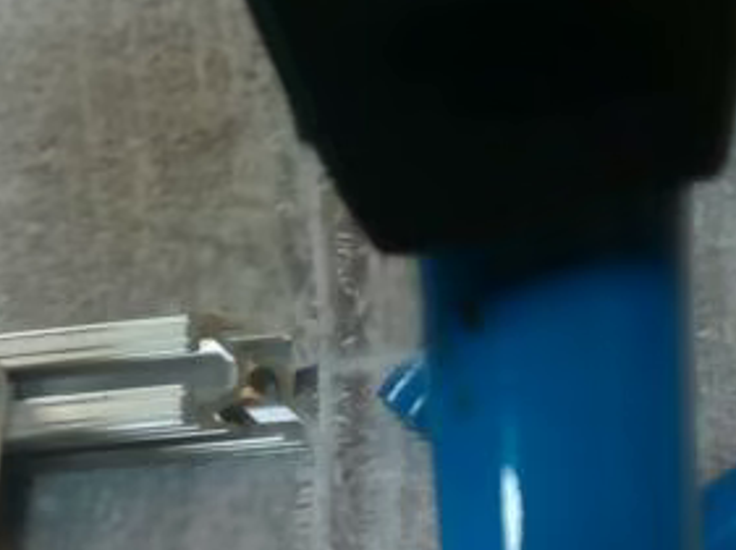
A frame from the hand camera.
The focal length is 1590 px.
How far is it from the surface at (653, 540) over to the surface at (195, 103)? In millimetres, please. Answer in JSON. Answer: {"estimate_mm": 308}
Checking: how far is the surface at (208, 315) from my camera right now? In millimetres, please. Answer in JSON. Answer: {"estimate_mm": 339}
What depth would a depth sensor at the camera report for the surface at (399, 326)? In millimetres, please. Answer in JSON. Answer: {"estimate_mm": 343}
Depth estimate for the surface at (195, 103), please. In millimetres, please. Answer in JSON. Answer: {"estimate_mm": 385}
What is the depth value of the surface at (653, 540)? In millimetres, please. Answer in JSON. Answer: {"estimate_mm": 87}
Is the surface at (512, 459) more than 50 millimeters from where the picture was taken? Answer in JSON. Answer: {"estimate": true}
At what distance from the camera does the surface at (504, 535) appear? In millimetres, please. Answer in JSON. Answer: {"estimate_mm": 88}
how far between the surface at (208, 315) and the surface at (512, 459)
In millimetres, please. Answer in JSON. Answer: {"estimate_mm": 256}
